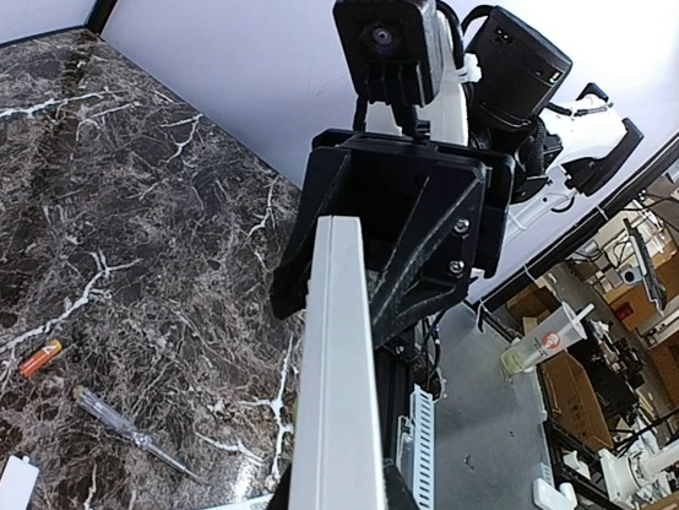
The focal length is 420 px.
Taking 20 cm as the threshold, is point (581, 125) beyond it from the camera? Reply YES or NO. YES
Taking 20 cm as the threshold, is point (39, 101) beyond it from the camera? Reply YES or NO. YES
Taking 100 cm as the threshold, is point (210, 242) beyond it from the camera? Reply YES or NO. NO
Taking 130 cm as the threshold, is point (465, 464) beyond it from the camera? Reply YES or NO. NO
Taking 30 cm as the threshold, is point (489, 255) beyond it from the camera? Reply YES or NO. NO
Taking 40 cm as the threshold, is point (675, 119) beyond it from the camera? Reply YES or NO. YES
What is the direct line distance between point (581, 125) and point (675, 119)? roughly 51.4 cm
